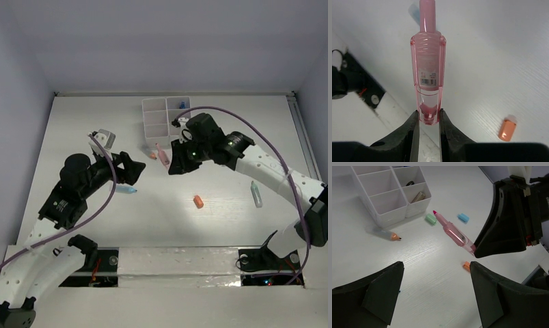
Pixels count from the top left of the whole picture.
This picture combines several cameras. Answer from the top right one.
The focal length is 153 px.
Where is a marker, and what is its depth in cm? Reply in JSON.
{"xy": [428, 77], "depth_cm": 12.3}
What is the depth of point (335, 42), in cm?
50.8
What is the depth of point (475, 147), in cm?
3.3
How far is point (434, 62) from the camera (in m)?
0.117
